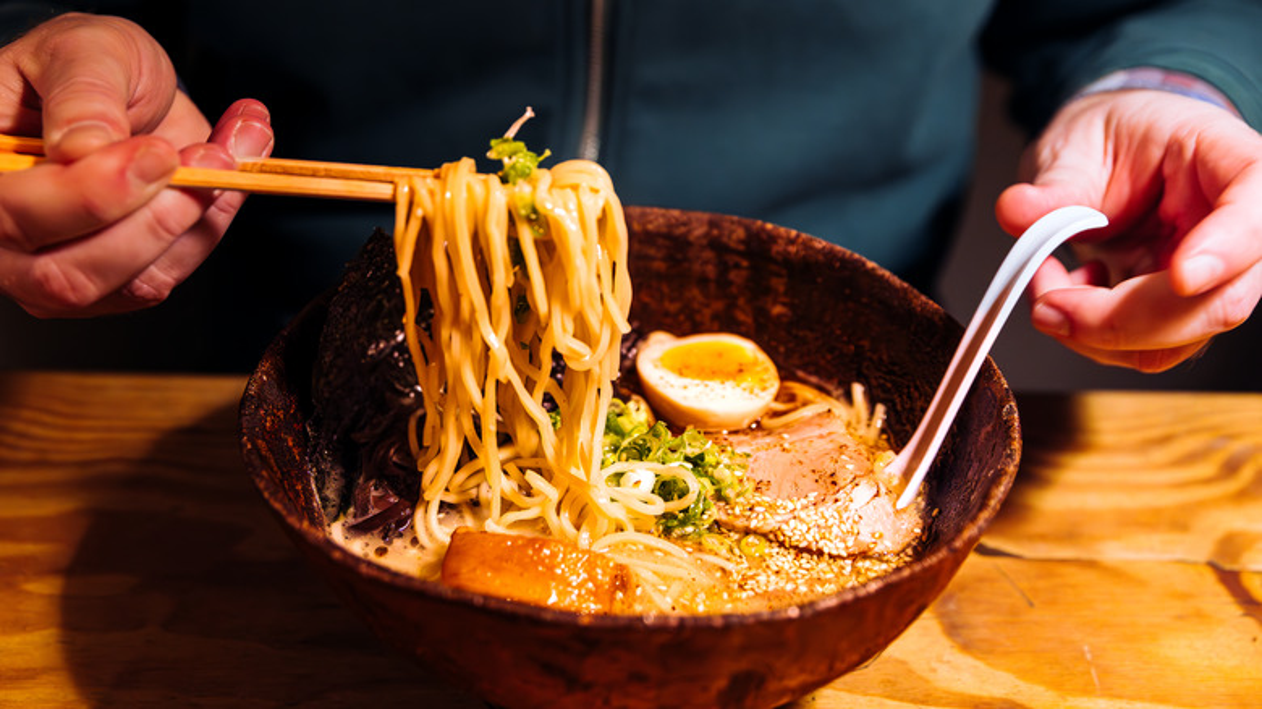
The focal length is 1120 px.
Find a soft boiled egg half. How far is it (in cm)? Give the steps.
Location: (706, 379)
Edge pixels: (636, 366), (775, 390)
Size in pixels = sqrt((775 - 636)^2 + (390 - 366)^2) = 141 px
True size: about 4.8 cm
Depth = focal length * true size / size in pixels = 1120 * 4.8 / 141 = 38.1 cm
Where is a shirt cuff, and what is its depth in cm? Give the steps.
Location: (1159, 84)
Edge pixels: (1079, 89), (1238, 110)
Size in pixels = sqrt((1238 - 1079)^2 + (110 - 89)^2) = 160 px
True size: about 5.8 cm
Depth = focal length * true size / size in pixels = 1120 * 5.8 / 160 = 40.6 cm
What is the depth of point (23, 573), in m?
0.348
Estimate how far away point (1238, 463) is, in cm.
40.6
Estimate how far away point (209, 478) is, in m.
0.389
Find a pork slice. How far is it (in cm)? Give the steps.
Location: (819, 492)
Edge pixels: (727, 441), (919, 534)
Size in pixels = sqrt((919 - 727)^2 + (534 - 441)^2) = 213 px
True size: about 6.6 cm
Depth = focal length * true size / size in pixels = 1120 * 6.6 / 213 = 34.7 cm
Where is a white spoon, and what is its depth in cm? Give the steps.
Location: (986, 337)
Edge pixels: (898, 505), (1067, 208)
Size in pixels = sqrt((1067 - 898)^2 + (505 - 208)^2) = 342 px
True size: about 10.2 cm
Depth = focal length * true size / size in pixels = 1120 * 10.2 / 342 = 33.4 cm
